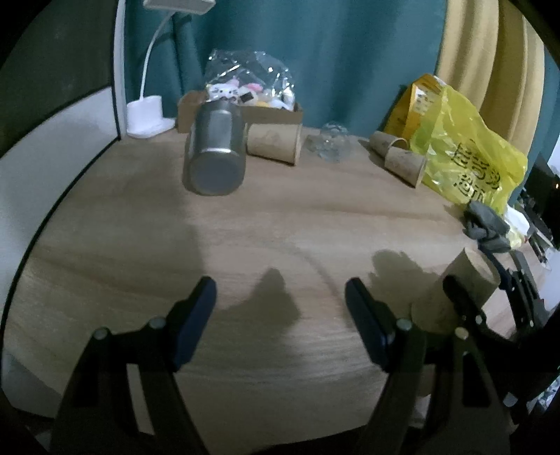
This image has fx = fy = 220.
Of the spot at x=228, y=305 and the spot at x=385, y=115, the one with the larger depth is the spot at x=385, y=115.
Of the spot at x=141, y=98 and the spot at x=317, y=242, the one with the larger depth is the spot at x=141, y=98.
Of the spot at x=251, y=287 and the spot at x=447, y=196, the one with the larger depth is the spot at x=447, y=196.
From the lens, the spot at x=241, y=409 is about 0.106 m away.
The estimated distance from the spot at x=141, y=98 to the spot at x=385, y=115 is 0.620 m.
